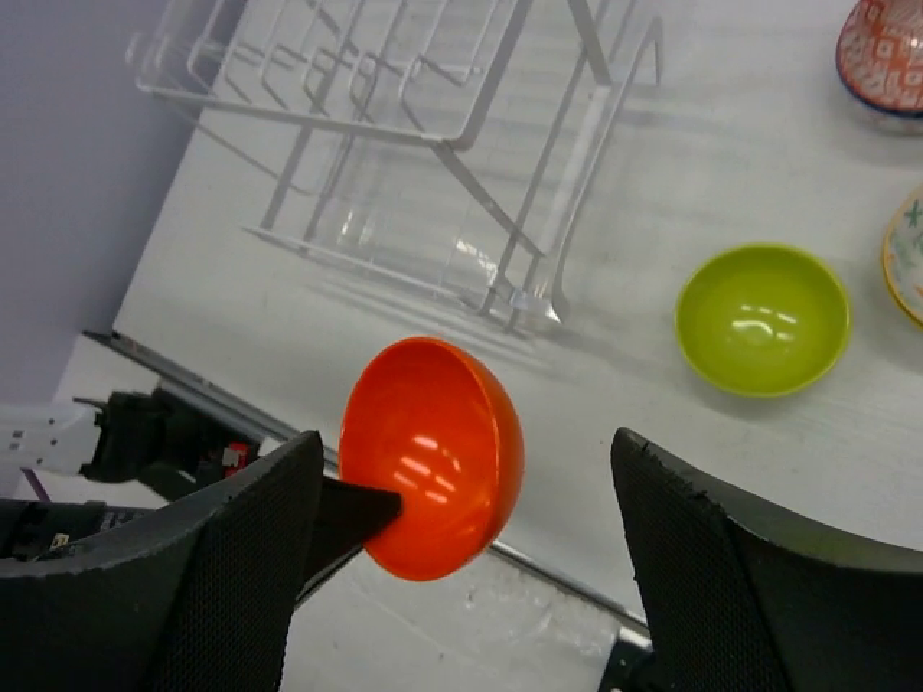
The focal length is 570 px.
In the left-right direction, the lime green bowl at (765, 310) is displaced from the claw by 21.8 centimetres right.
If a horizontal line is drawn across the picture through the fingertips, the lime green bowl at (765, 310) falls above it.
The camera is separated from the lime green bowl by 41.9 centimetres.
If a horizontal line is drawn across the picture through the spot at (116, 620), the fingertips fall above it.
